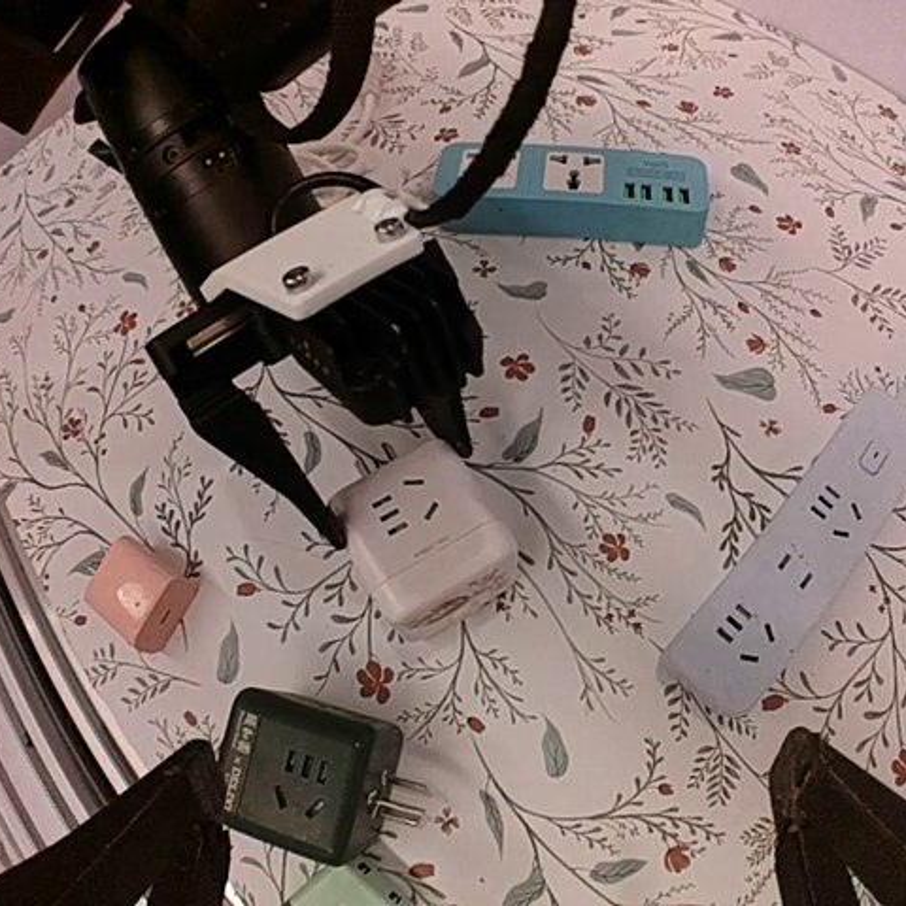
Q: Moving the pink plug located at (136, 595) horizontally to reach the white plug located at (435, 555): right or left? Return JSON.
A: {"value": "right"}
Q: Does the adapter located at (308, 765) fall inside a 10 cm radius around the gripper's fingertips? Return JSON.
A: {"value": false}
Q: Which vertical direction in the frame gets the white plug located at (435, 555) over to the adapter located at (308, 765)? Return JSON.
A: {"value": "down"}
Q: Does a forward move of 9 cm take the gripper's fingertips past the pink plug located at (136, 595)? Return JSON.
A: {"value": false}
